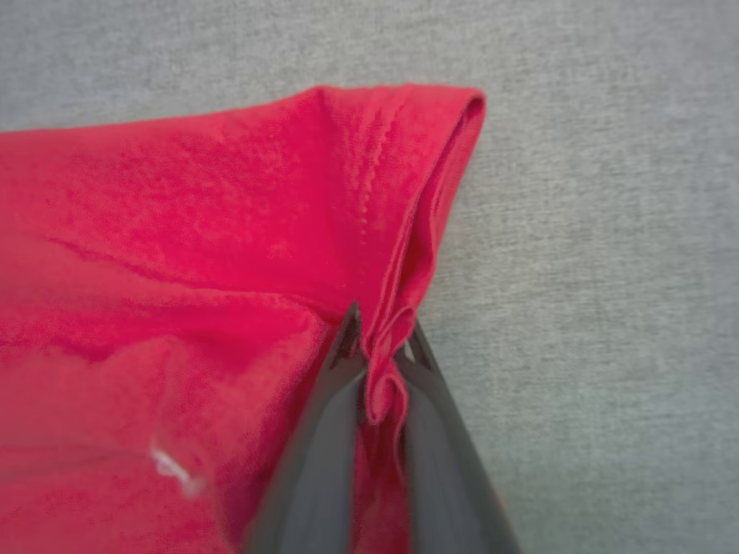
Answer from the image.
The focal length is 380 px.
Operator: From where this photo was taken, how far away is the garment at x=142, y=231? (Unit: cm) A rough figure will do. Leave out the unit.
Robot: 11
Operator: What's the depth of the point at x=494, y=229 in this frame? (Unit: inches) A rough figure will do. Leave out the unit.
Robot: 4
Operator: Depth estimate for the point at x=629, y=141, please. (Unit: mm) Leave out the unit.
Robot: 103
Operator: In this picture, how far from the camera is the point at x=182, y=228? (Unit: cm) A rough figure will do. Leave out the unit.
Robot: 11
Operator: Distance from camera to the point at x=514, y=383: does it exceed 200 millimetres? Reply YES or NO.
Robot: NO
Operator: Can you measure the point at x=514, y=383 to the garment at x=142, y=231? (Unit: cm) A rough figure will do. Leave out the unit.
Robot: 12
